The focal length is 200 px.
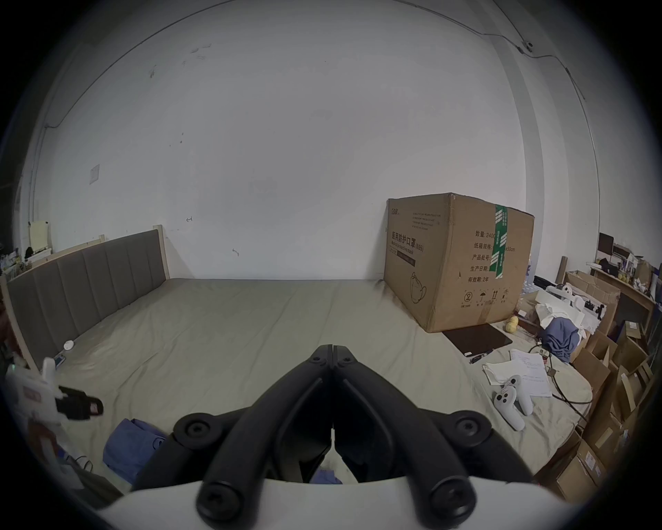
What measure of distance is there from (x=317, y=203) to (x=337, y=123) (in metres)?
0.509

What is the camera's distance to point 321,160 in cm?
101.8

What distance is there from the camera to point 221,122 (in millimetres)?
893

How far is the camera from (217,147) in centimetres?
94.0

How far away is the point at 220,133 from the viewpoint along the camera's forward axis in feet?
3.003

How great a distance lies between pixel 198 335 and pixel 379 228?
1.074 m

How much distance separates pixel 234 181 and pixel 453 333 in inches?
52.96

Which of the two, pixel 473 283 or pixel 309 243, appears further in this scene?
pixel 309 243

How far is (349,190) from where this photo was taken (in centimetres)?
107.6

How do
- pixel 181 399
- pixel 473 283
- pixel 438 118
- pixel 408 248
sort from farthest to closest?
pixel 438 118
pixel 408 248
pixel 473 283
pixel 181 399

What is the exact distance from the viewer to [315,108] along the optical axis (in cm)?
92.1

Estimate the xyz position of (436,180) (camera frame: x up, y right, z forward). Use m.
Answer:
(0.549, 0.686, 1.078)

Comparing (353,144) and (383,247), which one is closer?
(353,144)

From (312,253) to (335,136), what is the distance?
28.17 inches

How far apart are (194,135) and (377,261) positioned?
58.30 inches

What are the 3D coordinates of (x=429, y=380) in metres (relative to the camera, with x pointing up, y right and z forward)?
(-0.306, 0.263, 0.425)

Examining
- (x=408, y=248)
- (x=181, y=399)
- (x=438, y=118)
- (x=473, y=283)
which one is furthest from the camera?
(x=438, y=118)

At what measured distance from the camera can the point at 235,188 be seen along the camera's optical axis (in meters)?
1.026

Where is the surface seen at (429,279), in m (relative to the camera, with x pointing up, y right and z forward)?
(-0.052, 0.365, 0.664)

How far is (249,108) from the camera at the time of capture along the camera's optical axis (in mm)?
886

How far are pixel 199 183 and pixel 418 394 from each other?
57.81 inches

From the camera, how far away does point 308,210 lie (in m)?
1.093
